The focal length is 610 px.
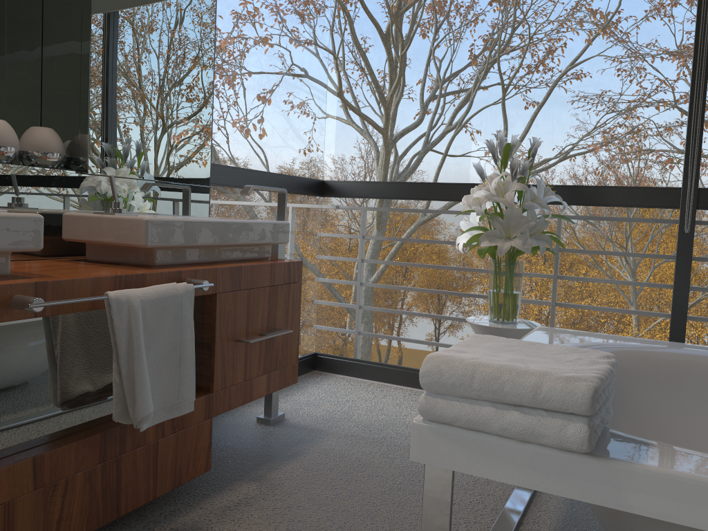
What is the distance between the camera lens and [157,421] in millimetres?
1614

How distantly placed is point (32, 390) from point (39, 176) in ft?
2.40

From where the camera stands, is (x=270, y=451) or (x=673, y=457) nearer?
(x=673, y=457)

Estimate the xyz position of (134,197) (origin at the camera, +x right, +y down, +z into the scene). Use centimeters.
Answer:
(-79, -22, 220)

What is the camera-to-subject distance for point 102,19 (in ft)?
6.56

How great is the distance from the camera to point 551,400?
1036mm

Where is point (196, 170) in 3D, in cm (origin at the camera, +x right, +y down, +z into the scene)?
(-64, -36, 248)

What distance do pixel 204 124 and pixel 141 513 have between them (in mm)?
1475

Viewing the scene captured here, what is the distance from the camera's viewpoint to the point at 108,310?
1474mm

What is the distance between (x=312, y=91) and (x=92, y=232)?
4.20 m

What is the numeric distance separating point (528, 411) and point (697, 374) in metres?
1.18

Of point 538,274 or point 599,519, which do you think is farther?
point 538,274

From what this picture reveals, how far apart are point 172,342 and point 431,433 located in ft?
2.61

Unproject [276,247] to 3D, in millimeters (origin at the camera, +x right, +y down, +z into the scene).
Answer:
(-320, -48, 2547)

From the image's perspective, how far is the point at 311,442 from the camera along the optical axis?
2390 millimetres

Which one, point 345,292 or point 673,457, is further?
point 345,292

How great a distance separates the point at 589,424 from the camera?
1.02 m

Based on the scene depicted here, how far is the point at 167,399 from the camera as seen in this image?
1634 mm

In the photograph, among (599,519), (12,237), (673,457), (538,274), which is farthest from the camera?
(538,274)

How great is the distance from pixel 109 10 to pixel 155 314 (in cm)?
110

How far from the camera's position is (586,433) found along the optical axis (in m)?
1.01

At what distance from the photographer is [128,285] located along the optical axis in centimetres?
160

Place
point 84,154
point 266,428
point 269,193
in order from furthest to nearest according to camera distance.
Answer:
point 269,193 > point 266,428 > point 84,154
